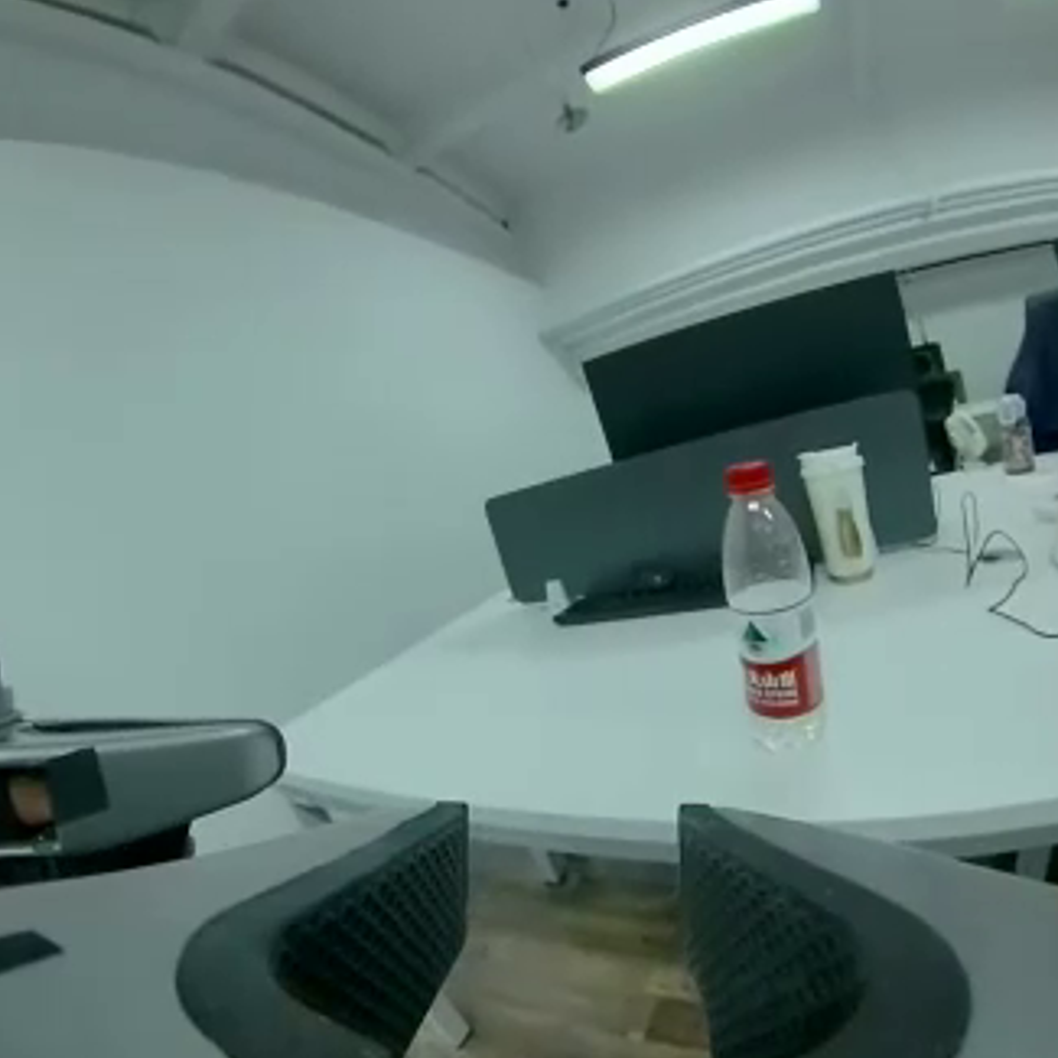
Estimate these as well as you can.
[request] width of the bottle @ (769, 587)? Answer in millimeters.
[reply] roughly 56 mm
